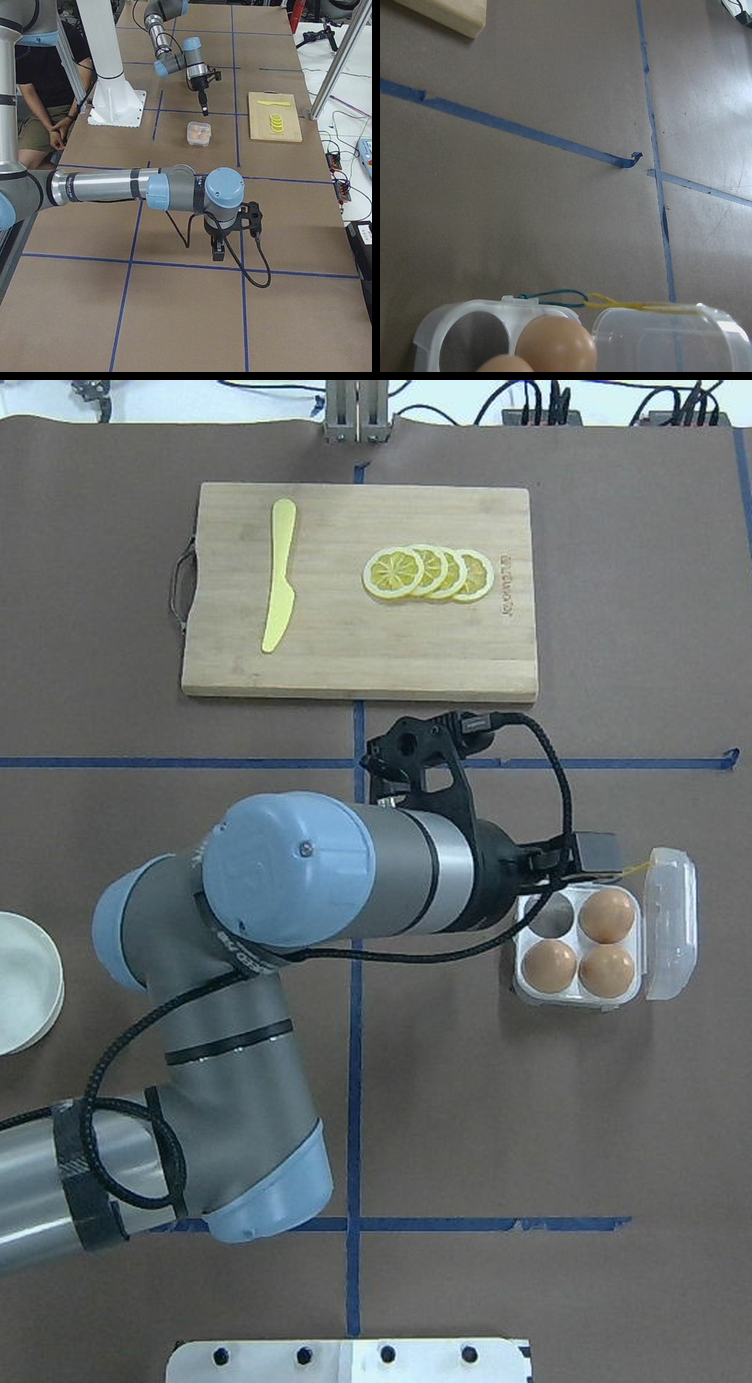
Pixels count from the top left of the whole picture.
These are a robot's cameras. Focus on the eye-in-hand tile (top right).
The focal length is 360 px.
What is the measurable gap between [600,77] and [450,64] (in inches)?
6.89

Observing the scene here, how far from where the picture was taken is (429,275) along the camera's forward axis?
21.2cm

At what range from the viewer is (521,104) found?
0.974 ft

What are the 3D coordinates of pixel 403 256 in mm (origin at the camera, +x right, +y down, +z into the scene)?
(-94, 41, 204)

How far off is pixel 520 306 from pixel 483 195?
8.1cm

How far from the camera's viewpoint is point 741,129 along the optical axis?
61.8 centimetres

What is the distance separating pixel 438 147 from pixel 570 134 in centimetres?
12.9

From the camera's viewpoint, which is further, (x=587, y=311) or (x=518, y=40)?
(x=518, y=40)

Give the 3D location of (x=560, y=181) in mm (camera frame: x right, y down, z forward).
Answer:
(-5, -4, 305)

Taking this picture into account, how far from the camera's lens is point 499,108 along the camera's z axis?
27.9 centimetres

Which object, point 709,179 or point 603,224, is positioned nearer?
point 603,224

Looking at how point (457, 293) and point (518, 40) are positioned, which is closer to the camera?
point (457, 293)

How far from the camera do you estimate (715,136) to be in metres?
0.541

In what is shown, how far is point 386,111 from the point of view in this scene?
21.8cm

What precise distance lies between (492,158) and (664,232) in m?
0.216

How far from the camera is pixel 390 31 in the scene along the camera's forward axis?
233 mm

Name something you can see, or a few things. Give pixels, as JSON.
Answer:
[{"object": "yellow string", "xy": [637, 305]}]

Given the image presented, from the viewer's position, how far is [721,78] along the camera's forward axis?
0.617 meters
